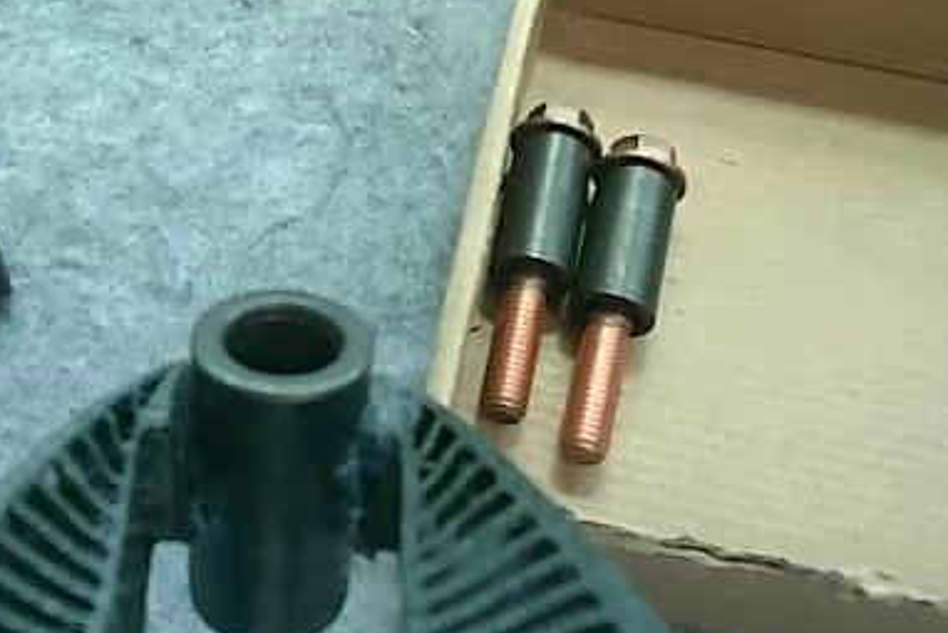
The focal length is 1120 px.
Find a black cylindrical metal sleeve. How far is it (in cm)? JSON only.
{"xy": [271, 403], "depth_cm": 10.9}
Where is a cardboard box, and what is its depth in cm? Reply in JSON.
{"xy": [849, 477], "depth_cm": 22.5}
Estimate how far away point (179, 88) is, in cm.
27.9
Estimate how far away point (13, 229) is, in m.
0.254
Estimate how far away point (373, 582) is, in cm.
21.2
